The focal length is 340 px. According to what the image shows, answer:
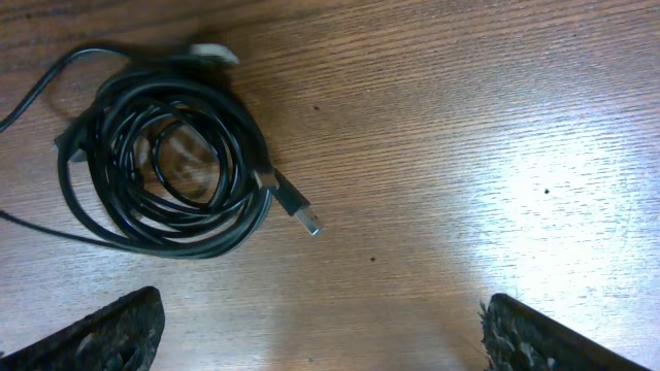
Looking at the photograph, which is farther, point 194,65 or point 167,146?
point 167,146

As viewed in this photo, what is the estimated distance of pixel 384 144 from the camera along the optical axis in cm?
17.5

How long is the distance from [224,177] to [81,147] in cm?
7.6

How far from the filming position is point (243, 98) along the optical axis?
0.556 ft

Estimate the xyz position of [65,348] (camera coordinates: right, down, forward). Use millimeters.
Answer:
(-48, 30, 60)

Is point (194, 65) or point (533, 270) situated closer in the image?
point (194, 65)

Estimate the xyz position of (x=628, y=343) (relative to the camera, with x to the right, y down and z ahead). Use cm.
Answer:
(20.1, 10.6, 22.2)

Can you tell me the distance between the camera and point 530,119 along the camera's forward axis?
16.2 centimetres

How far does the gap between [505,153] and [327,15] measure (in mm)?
111

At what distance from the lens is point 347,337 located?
0.794 feet

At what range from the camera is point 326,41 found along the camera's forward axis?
155 millimetres

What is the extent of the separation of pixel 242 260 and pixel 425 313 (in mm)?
127

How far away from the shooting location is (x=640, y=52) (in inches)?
5.75

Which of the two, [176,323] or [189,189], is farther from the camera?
[176,323]

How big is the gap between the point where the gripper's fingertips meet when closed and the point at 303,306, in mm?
146

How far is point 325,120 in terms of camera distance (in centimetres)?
17.1

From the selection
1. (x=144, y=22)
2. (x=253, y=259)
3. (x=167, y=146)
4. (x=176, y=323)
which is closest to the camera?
(x=144, y=22)

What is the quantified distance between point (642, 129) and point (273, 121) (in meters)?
0.181

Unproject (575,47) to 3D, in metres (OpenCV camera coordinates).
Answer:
(0.111, -0.061, 0.147)

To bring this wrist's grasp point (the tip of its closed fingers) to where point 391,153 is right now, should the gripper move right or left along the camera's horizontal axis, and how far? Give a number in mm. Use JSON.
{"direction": "right", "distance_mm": 34}

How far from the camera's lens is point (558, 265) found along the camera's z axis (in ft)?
0.653

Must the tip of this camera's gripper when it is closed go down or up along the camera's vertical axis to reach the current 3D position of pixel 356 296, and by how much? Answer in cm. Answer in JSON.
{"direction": "down", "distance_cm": 4.0}

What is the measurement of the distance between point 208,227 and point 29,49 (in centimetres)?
12.6

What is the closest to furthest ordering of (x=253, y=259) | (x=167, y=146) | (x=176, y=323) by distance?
(x=167, y=146)
(x=253, y=259)
(x=176, y=323)

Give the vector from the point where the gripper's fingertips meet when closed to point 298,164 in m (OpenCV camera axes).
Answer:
(-0.015, -0.046, 0.089)

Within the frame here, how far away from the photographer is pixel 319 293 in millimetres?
224

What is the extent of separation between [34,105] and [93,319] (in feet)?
0.562
